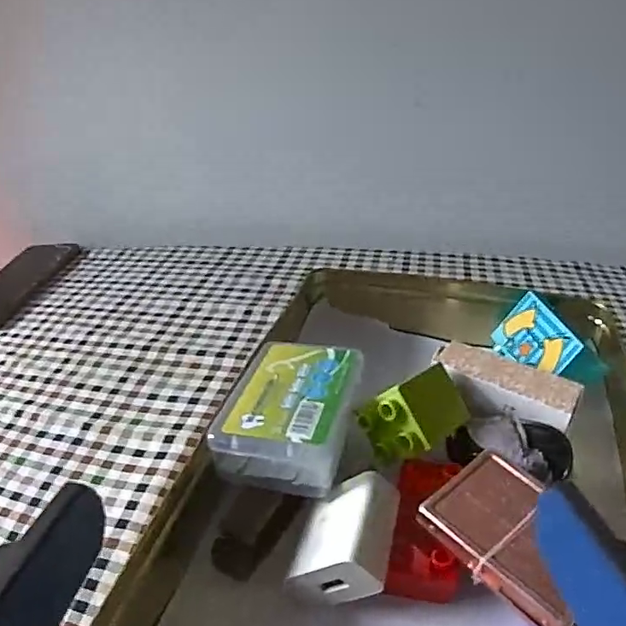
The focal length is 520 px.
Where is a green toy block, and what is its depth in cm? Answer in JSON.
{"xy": [415, 416], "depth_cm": 21.4}
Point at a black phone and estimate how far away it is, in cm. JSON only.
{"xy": [2, 296], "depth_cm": 41.2}
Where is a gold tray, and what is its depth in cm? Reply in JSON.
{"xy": [439, 307], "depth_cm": 32.1}
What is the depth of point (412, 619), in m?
0.18
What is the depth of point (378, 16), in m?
0.39
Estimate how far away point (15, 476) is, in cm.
24.6
